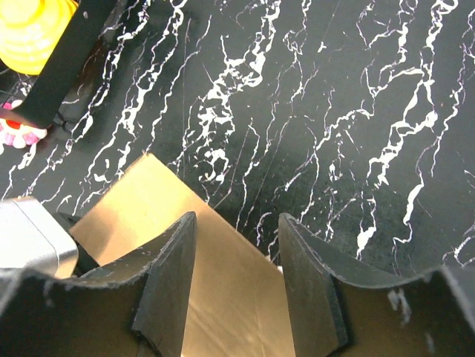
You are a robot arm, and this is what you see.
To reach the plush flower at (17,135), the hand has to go left.
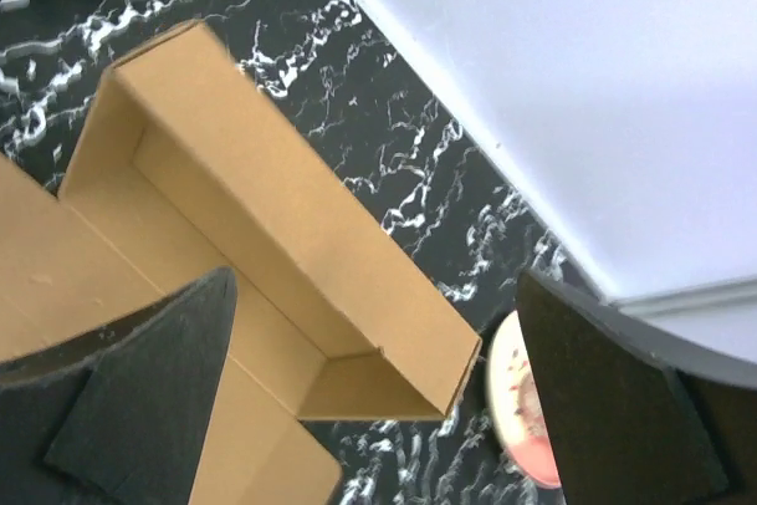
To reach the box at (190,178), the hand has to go left.
